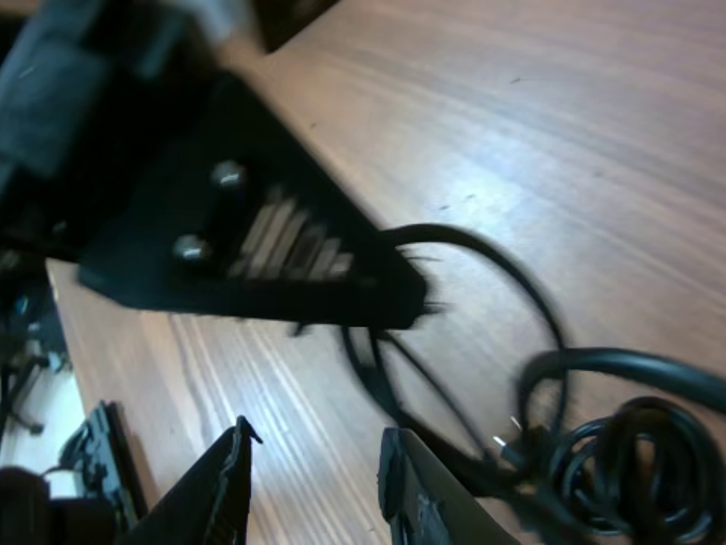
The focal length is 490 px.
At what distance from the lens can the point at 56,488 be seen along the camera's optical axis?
20.47 inches

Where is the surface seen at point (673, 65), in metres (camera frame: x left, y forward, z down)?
(-0.206, 0.342, -0.138)

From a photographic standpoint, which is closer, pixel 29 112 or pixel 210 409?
pixel 29 112

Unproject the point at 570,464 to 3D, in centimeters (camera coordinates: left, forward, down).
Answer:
(-11.0, 27.0, 10.2)

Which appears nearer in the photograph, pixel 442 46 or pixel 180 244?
pixel 180 244

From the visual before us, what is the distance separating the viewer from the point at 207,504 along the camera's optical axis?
0.208 ft

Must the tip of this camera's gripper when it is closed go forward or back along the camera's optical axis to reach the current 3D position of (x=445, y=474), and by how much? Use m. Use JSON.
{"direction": "back", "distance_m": 0.021}

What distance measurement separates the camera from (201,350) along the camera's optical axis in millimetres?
506

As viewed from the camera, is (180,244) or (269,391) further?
(269,391)

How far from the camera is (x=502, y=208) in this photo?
1.227 ft

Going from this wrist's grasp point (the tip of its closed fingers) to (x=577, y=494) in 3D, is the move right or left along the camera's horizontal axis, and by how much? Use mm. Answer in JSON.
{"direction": "right", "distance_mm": 119}

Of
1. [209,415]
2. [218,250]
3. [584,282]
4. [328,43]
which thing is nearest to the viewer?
[218,250]

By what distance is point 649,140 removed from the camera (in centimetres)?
33.5

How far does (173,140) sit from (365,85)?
417 millimetres

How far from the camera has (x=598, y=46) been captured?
1.234 ft

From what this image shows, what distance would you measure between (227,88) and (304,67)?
48.7 cm

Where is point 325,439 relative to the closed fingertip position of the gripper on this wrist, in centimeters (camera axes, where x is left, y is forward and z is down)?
(2.2, 29.6, 9.9)

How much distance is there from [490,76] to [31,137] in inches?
15.42

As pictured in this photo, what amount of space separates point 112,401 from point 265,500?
276 millimetres

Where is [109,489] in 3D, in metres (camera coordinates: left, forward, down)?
(0.257, 0.475, 0.220)

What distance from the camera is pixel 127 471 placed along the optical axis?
495mm

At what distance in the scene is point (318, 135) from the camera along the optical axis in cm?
51.4

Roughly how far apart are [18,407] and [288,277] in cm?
279.3

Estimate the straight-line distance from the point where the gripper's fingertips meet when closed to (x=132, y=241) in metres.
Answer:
0.067

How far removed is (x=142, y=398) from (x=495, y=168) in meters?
0.442

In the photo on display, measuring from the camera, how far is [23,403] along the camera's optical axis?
7.448 ft

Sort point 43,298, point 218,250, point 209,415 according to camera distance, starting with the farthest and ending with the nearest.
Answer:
point 43,298
point 209,415
point 218,250
